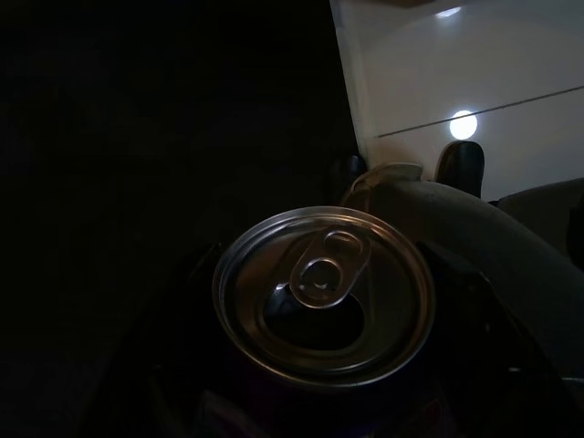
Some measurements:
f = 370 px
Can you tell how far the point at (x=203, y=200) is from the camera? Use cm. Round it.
About 59 centimetres.
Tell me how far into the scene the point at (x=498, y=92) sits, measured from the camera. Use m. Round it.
About 0.56 metres.
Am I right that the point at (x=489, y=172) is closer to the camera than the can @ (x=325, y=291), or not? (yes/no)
No.
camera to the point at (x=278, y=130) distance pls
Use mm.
About 573 millimetres.
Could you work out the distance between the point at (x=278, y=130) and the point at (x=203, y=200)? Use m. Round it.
About 0.16 metres.
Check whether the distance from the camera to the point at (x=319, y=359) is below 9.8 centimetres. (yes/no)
Yes.
